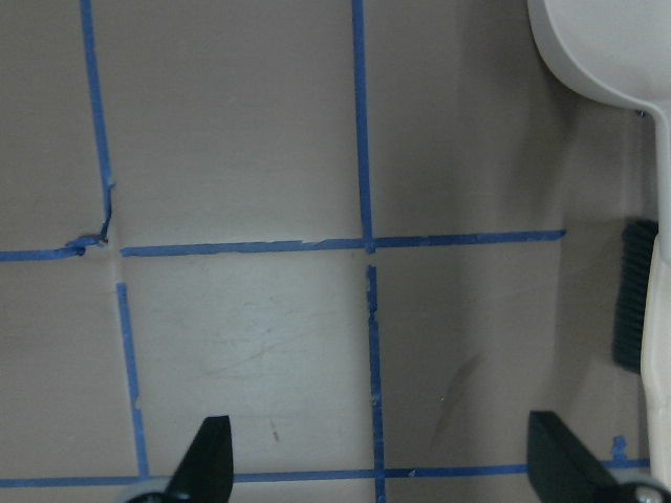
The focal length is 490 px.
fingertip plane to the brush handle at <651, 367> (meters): 0.265
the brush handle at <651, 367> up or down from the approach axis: down
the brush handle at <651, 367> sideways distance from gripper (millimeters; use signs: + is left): -263
